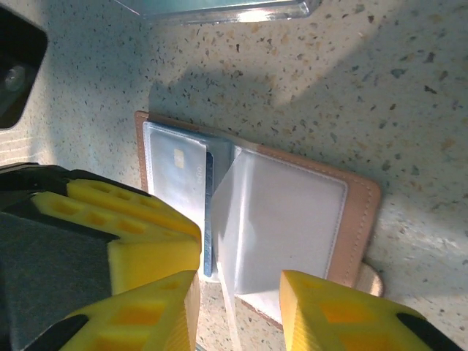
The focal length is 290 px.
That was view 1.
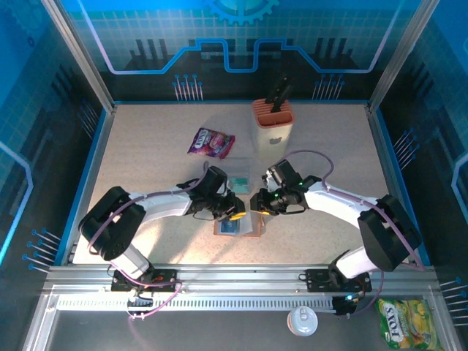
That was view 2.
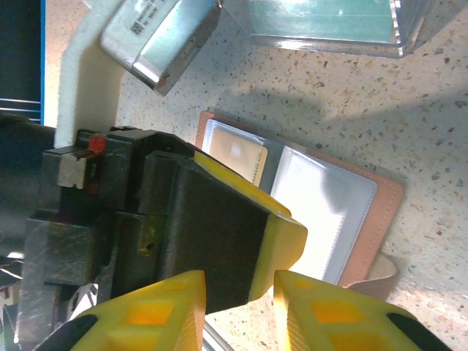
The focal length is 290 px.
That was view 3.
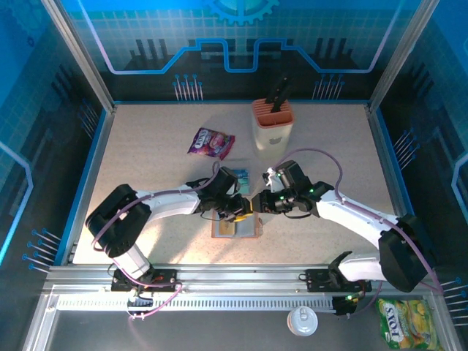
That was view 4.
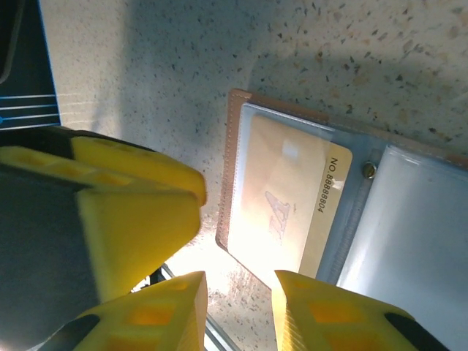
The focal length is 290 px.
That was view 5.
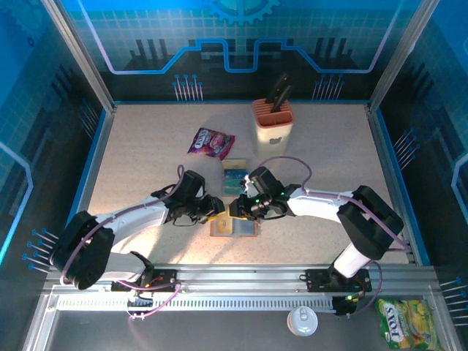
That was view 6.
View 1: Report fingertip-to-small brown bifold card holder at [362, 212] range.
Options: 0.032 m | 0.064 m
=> 0.064 m
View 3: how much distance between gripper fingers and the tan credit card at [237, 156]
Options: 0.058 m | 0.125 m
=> 0.125 m
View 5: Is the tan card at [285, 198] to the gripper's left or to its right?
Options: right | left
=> right
